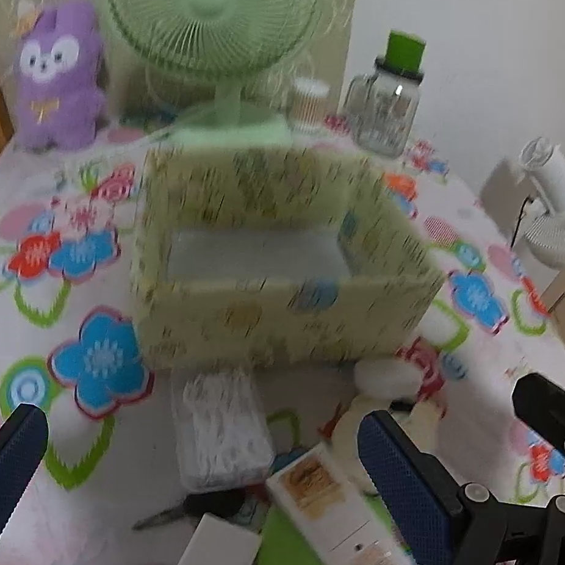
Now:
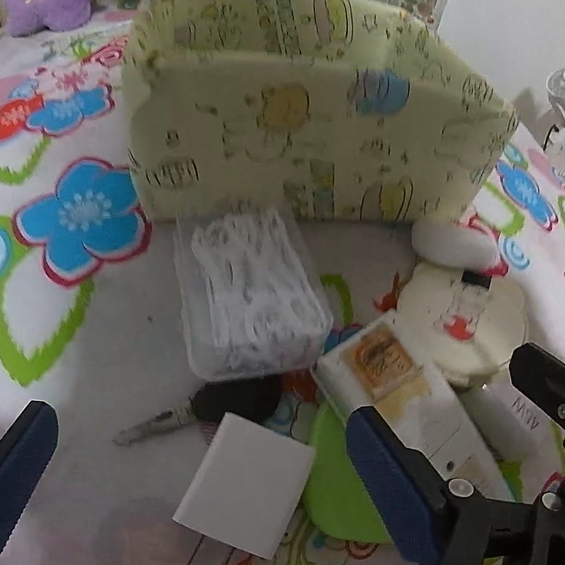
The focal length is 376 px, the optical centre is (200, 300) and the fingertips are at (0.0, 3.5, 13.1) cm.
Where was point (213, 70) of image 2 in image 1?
[192, 300]
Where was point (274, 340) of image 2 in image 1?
[236, 469]
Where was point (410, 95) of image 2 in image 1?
[339, 294]
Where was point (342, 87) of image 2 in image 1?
[285, 300]
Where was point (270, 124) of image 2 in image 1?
[234, 324]
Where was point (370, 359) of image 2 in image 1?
[300, 479]
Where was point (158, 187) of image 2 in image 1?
[158, 356]
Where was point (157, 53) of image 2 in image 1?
[153, 288]
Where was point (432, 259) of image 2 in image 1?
[367, 392]
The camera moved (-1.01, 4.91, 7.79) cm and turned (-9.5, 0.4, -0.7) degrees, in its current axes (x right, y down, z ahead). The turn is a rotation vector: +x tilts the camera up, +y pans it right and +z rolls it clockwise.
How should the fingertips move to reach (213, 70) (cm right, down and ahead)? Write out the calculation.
In image 1: (192, 300)
Lens distortion: too large to triangulate
Depth ~ 11.5 cm
Right of the camera ~ 0.5 cm
Down from the camera ~ -8.1 cm
Offset = (right, down, depth) - fingertips = (0.5, -8.1, 11.5) - (0.0, 3.5, 13.1) = (0.5, -11.6, -1.6) cm
Between the fingers? no
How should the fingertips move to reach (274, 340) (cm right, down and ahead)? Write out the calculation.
In image 1: (236, 469)
Lens distortion: too large to triangulate
Depth ~ 14.1 cm
Right of the camera = (x - centre x) * depth / focal length = (274 - 200) * 14.1 / 376 = 2.8 cm
Down from the camera = (y - centre y) * depth / focal length = (340 - 300) * 14.1 / 376 = 1.5 cm
Offset = (right, down, depth) - fingertips = (2.8, 1.5, 14.1) - (0.0, 3.5, 13.1) = (2.8, -2.0, 1.0) cm
Between the fingers? maybe
